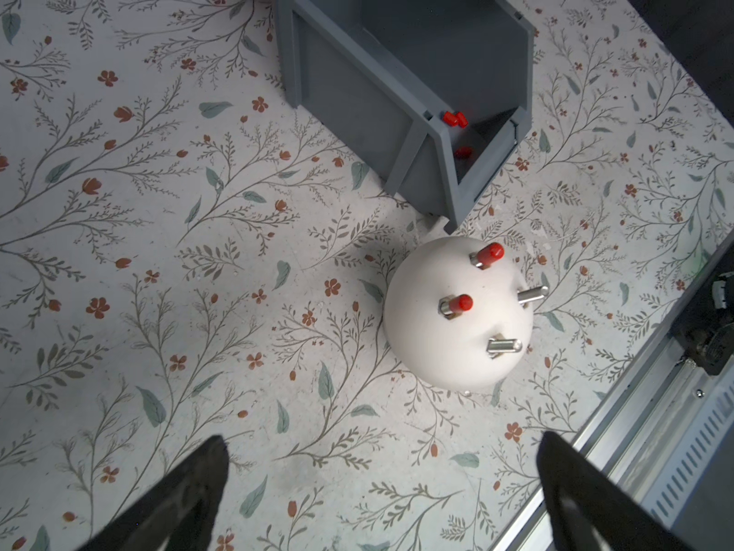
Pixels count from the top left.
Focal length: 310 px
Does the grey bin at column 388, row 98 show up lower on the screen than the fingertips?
No.
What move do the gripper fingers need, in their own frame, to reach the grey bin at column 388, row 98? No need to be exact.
Right: 8 mm, up: 94 mm, forward: 210 mm.
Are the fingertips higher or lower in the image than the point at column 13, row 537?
Higher.
